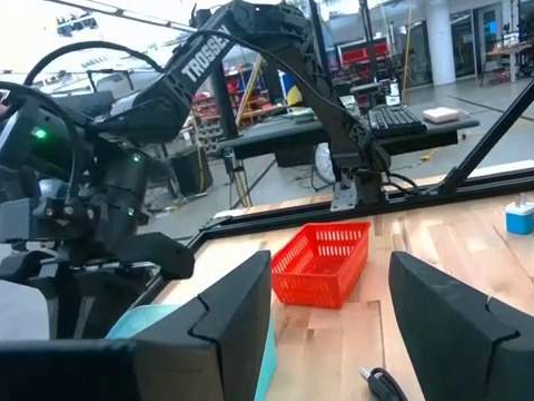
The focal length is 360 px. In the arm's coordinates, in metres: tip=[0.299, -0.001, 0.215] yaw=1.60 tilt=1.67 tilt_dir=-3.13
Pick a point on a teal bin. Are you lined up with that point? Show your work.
Teal bin: pixel (141, 316)
Spot straight below the gripper: below the image
Gap right in the image ≈ -0.179 m
Gap up in the image ≈ 0.195 m
Image right, in the arm's axes = (cos(yaw), sin(yaw)) = (cos(1.60), sin(1.60)) = (-0.029, 1.000)
Image up, in the arm's axes = (-sin(yaw), cos(yaw)) = (-1.000, -0.029)
Move = gap right * image right + gap up * image up = -0.179 * (-0.029, 1.000) + 0.195 * (-1.000, -0.029) = (-0.190, -0.185) m
Target = tip + move = (0.299, -0.001) + (-0.190, -0.185) = (0.109, -0.186) m
Length of the move = sqrt((-0.190)^2 + (-0.185)^2) = 0.265 m
Lined up (within 0.02 m)? 0.265 >= 0.02, so no
